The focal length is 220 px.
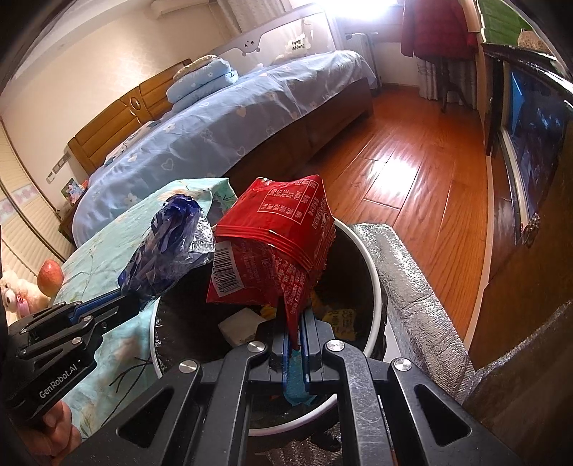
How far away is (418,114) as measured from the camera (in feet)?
3.926

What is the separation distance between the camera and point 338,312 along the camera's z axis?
0.844 feet

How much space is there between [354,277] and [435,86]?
6.857 ft

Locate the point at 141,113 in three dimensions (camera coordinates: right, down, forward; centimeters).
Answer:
(-164.9, -145.8, 167.9)

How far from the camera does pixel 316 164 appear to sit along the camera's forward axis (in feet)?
3.499

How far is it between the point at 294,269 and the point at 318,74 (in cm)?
109.2

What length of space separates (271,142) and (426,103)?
151.9 centimetres

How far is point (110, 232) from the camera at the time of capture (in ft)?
1.026

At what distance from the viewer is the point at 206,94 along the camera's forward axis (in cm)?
127.2

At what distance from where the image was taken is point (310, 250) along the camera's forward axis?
0.097m

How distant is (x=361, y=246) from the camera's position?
6.23 inches

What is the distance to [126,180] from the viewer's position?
0.463 metres

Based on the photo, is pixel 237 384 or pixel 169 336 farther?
pixel 169 336

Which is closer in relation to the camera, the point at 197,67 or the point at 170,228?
the point at 170,228

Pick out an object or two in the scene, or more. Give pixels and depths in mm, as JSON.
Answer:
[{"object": "bin", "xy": [372, 272], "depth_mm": 142}]

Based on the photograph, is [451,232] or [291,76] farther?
[291,76]

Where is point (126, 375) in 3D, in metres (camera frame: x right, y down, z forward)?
(-0.142, 0.111, 0.126)

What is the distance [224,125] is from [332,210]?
50.8cm
